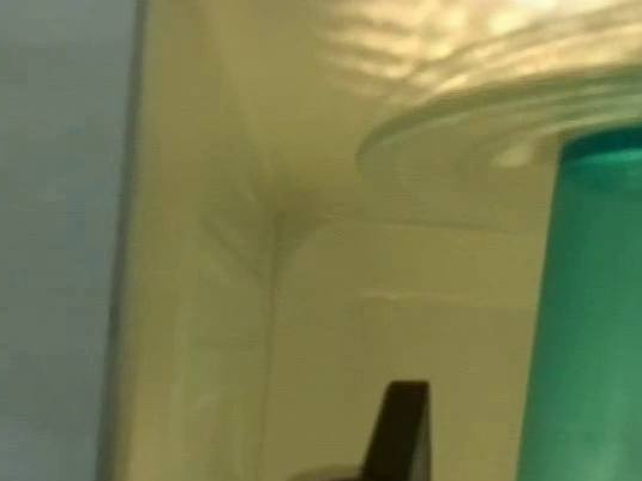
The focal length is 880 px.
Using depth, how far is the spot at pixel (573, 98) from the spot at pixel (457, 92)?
0.022 meters.
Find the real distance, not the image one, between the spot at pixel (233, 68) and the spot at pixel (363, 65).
0.026 meters.
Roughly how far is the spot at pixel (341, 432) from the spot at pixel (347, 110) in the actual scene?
0.191 meters.
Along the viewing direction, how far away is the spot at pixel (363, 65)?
0.163 meters.
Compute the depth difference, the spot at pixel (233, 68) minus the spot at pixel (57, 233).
0.066 meters.
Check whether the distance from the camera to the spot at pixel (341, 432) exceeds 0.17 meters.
Yes.
